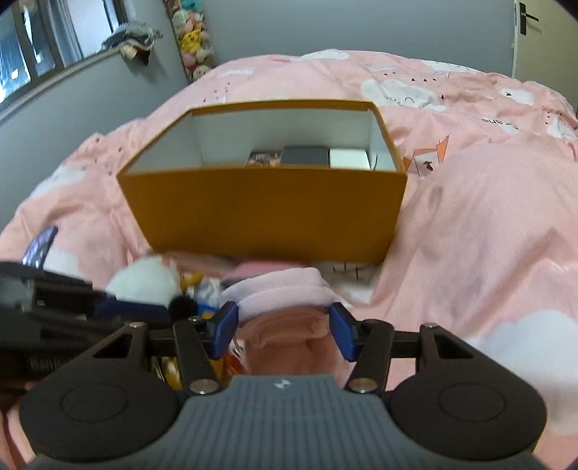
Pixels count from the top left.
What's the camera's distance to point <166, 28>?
Around 148.2 cm.
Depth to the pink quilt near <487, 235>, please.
Around 17.3 cm.
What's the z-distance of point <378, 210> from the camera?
Around 23.9 cm.
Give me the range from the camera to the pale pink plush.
Around 13.7 cm.
